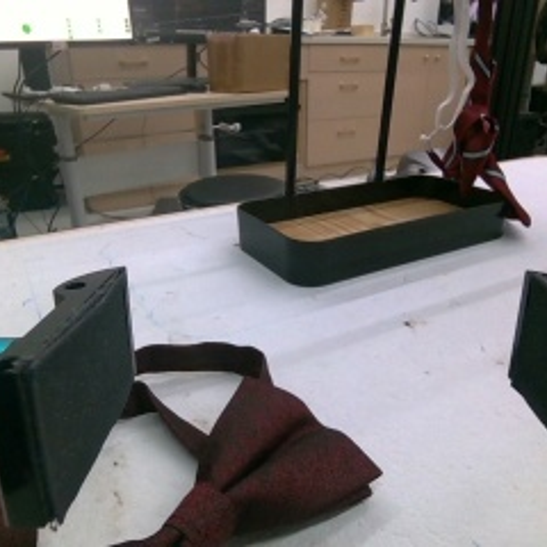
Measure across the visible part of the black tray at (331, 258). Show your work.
True size ≈ 19.1 cm
Opposite edges: (245, 250), (500, 208)
Size in the image = √((500 − 245)² + (250 − 208)²) = 258 px
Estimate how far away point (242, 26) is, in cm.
188.6
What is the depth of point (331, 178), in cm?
305.3
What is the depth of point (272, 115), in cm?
283.6
